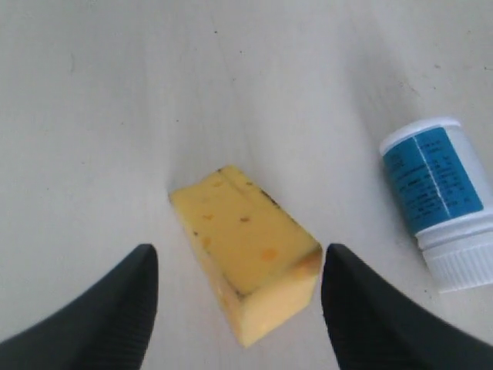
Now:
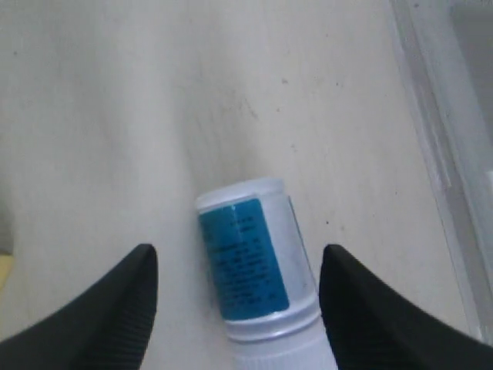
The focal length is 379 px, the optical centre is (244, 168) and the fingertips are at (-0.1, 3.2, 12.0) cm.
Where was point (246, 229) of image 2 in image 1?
[435, 150]
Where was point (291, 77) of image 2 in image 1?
[443, 63]
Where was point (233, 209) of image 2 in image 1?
[419, 137]
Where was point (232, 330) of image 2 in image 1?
[428, 236]
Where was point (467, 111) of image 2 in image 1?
out of view
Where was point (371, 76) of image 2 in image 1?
out of view
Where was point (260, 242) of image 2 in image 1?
[449, 159]
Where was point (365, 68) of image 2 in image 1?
out of view
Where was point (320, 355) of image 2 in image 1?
out of view
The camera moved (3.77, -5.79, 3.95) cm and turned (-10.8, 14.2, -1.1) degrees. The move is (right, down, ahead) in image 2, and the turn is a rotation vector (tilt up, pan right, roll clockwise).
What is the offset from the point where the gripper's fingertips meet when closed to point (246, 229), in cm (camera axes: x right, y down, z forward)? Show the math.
Same point in image 1: (435, 150)
Lens distortion: small
Corrected for the turn = (435, 150) rotated by (10.8, -14.2, 1.1) degrees = (332, 84)
Shift in y = 84 − 229 = -145 px
Pixels from centre = 84 − 168 = -84 px
Depth = (focal length × move down − pixels from centre × move ahead) / shift = (379 × (-5.79) − (-84) × 3.95) / (-145) = (-2194.41 − (-331.8)) / (-145) = -1862.61 / (-145) = 12.8 cm
Right of the camera = (x − centre x) × depth / focal length = (246 − 244) × 12.8 / 379 = 0.1 cm
Down from the camera = (y − centre y) × depth / focal length = (229 − 168) × 12.8 / 379 = 2.1 cm
Offset = (right, down, depth) − fingertips = (0.1, 2.1, 12.8) − (-0.1, 3.2, 12.0) = (0.2, -1.1, 0.8) cm
If I closed now, would that point be between the fingertips? maybe
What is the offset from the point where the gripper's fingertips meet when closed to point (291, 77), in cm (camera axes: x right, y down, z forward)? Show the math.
Same point in image 1: (443, 63)
Lens distortion: small
Corrected for the turn = (443, 63) rotated by (10.8, -14.2, 1.1) degrees = (346, -2)
Shift in y = -2 − 77 = -79 px
Pixels from centre = -2 − 168 = -170 px
Depth = (focal length × move down − pixels from centre × move ahead) / shift = (379 × (-5.79) − (-170) × 3.95) / (-79) = (-2194.41 − (-671.5)) / (-79) = -1522.91 / (-79) = 19.3 cm
Right of the camera = (x − centre x) × depth / focal length = (291 − 244) × 19.3 / 379 = 2.4 cm
Down from the camera = (y − centre y) × depth / focal length = (77 − 168) × 19.3 / 379 = -4.6 cm
Offset = (right, down, depth) − fingertips = (2.4, -4.6, 19.3) − (-0.1, 3.2, 12.0) = (2.5, -7.8, 7.3) cm
If I closed now, would that point be between the fingertips? no
